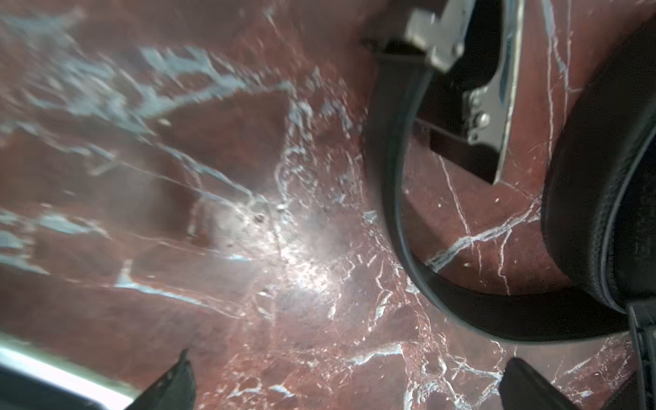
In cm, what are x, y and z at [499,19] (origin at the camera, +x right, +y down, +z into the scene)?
(4.4, -4.4, 7.6)

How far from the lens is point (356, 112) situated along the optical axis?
11.9cm

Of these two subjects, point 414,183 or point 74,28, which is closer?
point 74,28

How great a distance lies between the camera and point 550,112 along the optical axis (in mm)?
136

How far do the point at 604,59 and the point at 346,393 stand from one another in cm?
20.8

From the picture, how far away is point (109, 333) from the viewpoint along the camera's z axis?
0.138m

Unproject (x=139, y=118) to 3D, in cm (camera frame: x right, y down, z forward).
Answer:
(-6.1, -2.7, 10.7)

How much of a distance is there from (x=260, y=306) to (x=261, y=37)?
0.106 meters

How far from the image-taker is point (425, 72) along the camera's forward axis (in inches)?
3.15

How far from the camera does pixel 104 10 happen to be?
0.094m

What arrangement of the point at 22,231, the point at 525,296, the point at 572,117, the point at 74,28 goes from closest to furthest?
the point at 74,28
the point at 22,231
the point at 572,117
the point at 525,296

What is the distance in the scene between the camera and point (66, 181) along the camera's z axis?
0.364 ft

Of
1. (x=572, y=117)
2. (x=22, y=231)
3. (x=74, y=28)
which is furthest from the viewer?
(x=572, y=117)

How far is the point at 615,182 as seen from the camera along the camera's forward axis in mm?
120

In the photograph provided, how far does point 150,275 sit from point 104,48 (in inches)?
3.07

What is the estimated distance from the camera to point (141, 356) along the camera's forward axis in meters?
0.146

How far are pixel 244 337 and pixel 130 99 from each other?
106 millimetres

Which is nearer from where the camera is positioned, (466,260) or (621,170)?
(621,170)

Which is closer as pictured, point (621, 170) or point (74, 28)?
point (74, 28)

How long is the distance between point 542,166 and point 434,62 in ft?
0.353

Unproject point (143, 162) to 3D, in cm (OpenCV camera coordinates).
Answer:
(-6.3, -1.4, 11.3)

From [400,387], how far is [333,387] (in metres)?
0.044

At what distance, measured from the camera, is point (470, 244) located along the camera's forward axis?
0.518 ft
